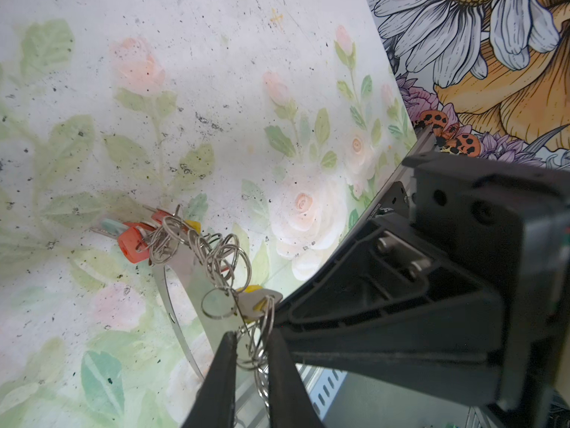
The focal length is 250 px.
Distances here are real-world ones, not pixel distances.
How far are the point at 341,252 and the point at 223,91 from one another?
0.213m

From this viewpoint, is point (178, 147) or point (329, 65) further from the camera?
point (329, 65)

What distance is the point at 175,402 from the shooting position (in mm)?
210

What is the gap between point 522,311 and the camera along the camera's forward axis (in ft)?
0.290

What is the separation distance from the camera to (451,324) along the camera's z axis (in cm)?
8.9

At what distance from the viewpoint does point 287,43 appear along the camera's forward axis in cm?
32.7

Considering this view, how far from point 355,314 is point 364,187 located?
34.0 centimetres

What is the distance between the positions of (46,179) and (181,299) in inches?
5.32

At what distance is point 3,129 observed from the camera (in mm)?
145

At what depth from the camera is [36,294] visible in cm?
15.4

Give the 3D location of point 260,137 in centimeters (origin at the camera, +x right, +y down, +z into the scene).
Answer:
(-3.0, -8.4, 28.8)

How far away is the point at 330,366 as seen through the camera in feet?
0.327

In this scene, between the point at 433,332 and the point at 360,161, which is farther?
the point at 360,161

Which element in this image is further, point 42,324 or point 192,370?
point 192,370

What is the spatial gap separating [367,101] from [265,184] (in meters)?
0.267

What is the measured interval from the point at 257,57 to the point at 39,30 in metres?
0.205

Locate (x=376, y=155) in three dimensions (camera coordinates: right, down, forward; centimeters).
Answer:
(15.1, -9.4, 44.6)

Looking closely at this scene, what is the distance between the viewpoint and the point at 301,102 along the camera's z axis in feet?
1.105

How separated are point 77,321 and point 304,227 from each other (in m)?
0.240

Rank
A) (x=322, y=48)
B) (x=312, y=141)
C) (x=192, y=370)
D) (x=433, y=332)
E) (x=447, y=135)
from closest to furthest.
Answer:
(x=433, y=332), (x=192, y=370), (x=312, y=141), (x=322, y=48), (x=447, y=135)

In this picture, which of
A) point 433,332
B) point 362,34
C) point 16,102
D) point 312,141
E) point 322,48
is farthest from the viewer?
point 362,34

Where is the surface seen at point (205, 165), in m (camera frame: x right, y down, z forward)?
(-0.080, -0.046, 0.241)

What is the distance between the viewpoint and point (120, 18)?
0.196 meters
